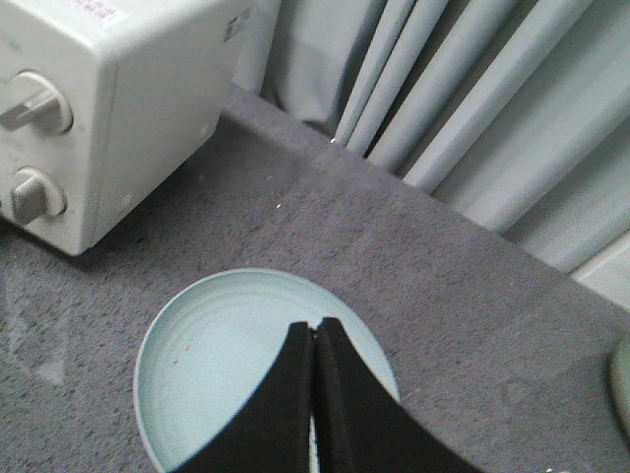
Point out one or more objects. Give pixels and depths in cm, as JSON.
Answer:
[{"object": "oven", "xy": [107, 107], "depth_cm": 26.8}, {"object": "pale green plate", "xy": [217, 365], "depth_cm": 37.5}]

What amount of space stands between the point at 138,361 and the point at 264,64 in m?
0.444

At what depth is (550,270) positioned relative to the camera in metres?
0.677

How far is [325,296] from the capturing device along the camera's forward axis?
0.431 m

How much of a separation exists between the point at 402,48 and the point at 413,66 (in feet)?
0.122

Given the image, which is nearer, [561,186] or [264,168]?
[264,168]

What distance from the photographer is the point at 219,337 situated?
38.9 cm

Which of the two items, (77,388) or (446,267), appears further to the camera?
(446,267)

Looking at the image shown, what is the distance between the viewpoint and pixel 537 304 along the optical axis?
2.004ft

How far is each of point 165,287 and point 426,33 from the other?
38.5cm

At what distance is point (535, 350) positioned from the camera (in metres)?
0.550

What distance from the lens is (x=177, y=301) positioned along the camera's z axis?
1.214 feet

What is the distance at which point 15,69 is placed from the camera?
0.844ft

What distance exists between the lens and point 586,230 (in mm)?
629

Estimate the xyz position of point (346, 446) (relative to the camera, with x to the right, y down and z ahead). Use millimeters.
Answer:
(4, 30, 65)

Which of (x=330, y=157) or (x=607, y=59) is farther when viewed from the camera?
(x=330, y=157)

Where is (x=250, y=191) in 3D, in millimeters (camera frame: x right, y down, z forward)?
(-75, -38, 526)

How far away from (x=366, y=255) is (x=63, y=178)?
323 millimetres
